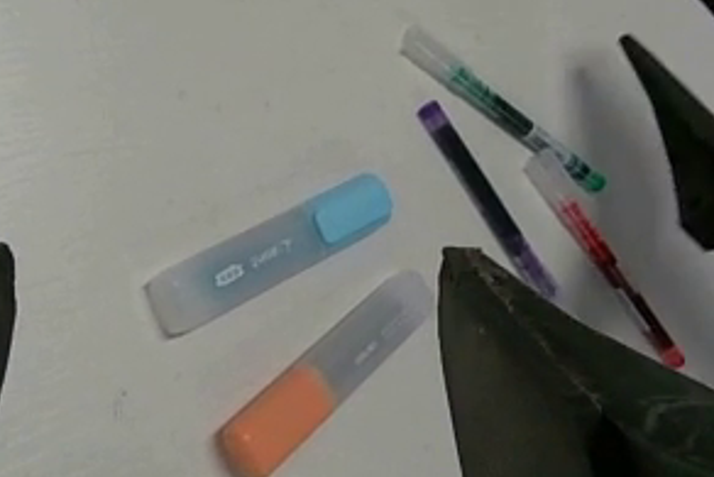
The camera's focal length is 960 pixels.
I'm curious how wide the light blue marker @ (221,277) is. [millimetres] 24 mm
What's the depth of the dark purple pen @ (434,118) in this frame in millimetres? 448 mm
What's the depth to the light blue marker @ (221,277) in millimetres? 357 mm
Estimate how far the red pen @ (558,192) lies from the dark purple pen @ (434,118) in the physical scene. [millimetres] 92 mm
